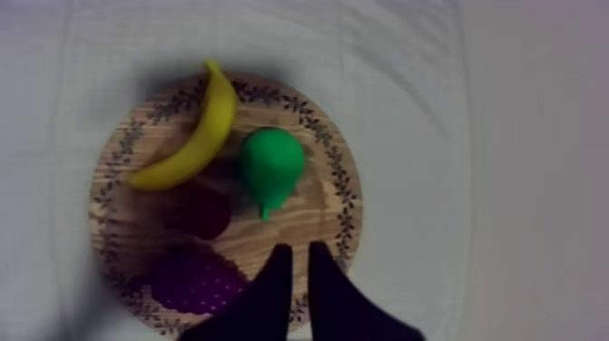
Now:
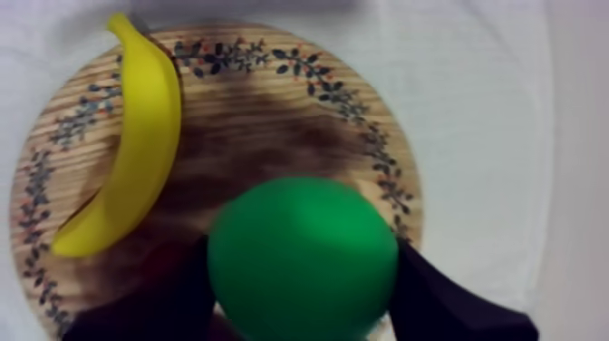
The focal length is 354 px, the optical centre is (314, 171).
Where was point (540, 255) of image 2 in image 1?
[461, 273]
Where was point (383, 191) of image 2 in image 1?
[337, 190]
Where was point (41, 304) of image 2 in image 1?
[98, 224]
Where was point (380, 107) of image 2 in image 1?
[338, 137]
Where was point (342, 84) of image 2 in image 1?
[318, 120]
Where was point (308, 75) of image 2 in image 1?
[300, 112]
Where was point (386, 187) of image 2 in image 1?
[339, 187]
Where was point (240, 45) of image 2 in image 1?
[266, 89]
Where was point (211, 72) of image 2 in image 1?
[249, 100]
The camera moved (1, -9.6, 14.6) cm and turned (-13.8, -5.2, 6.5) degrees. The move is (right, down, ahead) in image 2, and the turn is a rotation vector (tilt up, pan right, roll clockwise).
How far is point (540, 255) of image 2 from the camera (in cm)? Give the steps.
In image 1: (461, 273)
Lens distortion: too large to triangulate
Depth ~ 36.4 cm
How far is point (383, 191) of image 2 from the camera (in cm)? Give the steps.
In image 1: (337, 190)
Lens distortion: small
Corrected for the turn = (337, 190) rotated by (13.8, 5.2, -6.5) degrees = (367, 99)
Parallax in y = 99 - 191 = -92 px
Pixels from centre = 99 - 171 = -72 px
Depth = (focal length * move down - pixels from centre * move ahead) / parallax = (354 * (-9.6) - (-72) * 14.6) / (-92) = (-3398.4 - (-1051.2)) / (-92) = -2347.2 / (-92) = 25.5 cm
